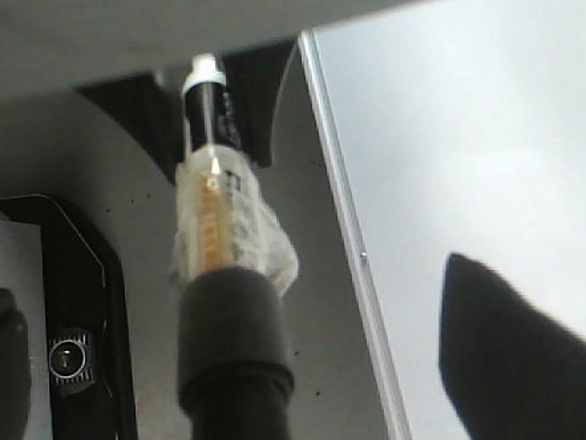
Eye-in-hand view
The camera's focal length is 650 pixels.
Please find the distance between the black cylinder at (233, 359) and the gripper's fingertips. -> Approx. 1.4 centimeters.
